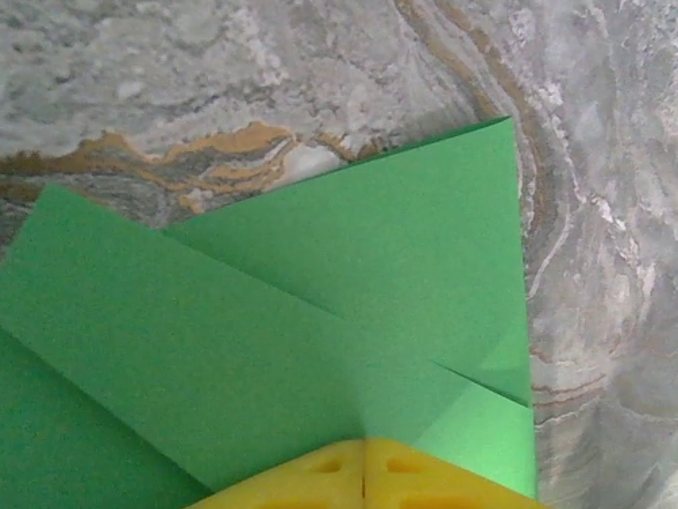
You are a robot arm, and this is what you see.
Compute the norm of the vector from point (308, 193) to point (635, 12). Report lengths in mm. Roughly is fine. -> 90
I'm wondering how far point (553, 492) is from point (626, 423). Report lengths in mm. Roughly is fine. -> 33
In this picture, how far from the camera is point (553, 492), in mm? Roughly is fine. -> 131
From this vantage point, how far off is point (635, 12), in mm? Roughly is fine. -> 114
Which is farther out, point (585, 61) or point (308, 193)? -> point (585, 61)
Camera-to-point (624, 347) range, in mm? Roughly is fine. -> 138
